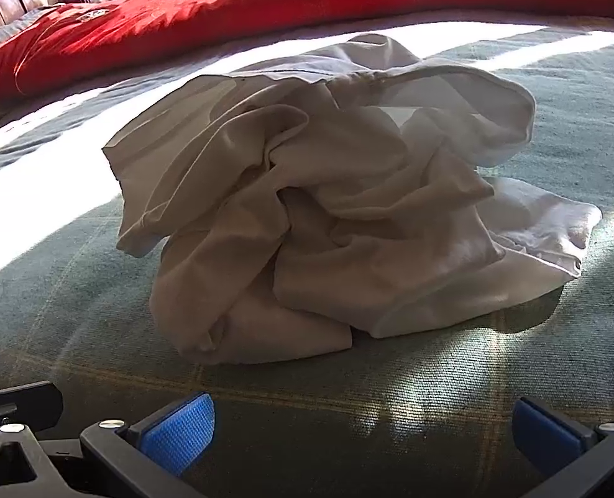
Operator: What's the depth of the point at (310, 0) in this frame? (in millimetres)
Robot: Roughly 762 millimetres.
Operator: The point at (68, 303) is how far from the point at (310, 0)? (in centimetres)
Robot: About 69.0 centimetres, straight-line.
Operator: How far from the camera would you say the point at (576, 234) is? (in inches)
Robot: It's roughly 9.2 inches from the lens.
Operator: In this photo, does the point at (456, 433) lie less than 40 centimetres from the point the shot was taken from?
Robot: yep
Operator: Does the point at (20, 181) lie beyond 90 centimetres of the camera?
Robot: nope
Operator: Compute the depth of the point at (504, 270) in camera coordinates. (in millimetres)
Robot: Somewhere near 227 millimetres.
